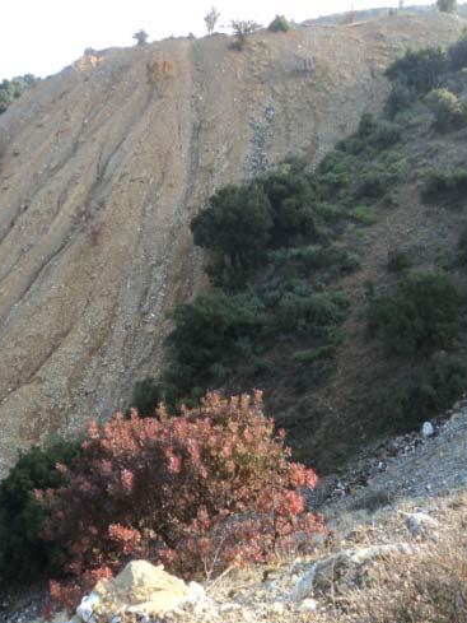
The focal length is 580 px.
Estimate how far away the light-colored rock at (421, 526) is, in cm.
630.7
